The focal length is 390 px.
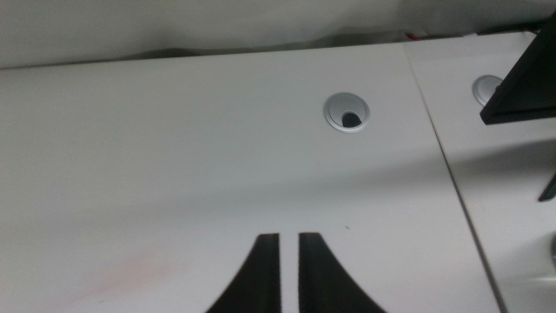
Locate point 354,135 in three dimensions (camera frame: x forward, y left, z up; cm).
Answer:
(48.3, -10.2, 2.9)

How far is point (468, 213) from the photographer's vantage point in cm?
45.4

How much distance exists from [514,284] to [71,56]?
560 mm

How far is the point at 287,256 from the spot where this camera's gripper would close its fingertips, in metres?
0.29

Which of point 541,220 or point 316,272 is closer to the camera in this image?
point 316,272

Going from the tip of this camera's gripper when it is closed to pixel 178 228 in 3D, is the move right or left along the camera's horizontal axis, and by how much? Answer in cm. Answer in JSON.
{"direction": "left", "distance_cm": 10.6}

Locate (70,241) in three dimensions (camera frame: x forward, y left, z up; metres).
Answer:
(0.399, 0.204, -0.084)

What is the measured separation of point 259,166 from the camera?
45.4cm

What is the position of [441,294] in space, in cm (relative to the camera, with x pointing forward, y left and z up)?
(39.8, -17.1, -13.7)

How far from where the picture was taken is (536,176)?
48.3cm

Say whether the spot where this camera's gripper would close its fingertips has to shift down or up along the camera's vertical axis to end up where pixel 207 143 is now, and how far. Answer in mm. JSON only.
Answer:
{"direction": "up", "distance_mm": 50}

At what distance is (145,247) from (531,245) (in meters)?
0.42

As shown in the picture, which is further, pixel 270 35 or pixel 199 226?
pixel 270 35

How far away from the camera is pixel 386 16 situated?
542mm

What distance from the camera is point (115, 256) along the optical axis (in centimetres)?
39.5

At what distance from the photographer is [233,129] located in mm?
476

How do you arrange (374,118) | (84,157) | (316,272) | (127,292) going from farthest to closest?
(374,118), (84,157), (127,292), (316,272)

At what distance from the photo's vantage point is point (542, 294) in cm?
41.0

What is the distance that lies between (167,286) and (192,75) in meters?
0.26

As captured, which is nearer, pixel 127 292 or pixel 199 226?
pixel 127 292

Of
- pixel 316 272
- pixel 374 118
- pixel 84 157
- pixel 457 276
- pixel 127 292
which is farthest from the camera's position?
pixel 374 118

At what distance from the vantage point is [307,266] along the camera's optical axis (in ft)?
0.32

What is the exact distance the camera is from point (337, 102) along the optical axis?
0.50 metres

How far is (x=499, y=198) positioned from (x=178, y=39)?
432 millimetres

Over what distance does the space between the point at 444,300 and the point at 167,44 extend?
42.6 centimetres

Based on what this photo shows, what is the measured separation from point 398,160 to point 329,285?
40.9 centimetres

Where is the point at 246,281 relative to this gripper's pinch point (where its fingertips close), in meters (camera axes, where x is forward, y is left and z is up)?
(-0.032, 0.013, 0.005)
